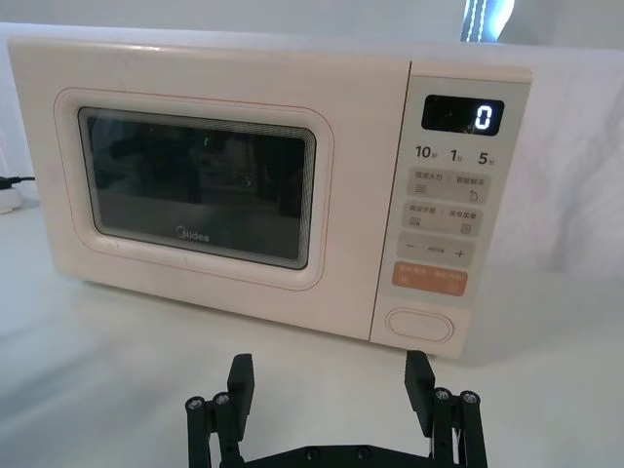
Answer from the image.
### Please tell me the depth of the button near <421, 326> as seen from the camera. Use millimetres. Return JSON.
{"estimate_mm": 330}

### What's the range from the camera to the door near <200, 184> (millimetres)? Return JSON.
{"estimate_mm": 335}

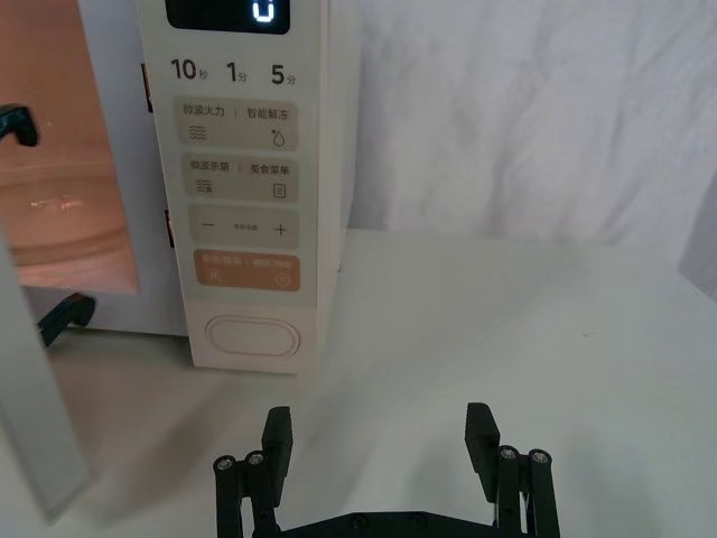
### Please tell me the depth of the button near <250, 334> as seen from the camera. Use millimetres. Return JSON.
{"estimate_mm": 264}

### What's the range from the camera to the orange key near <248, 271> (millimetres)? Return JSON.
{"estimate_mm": 242}

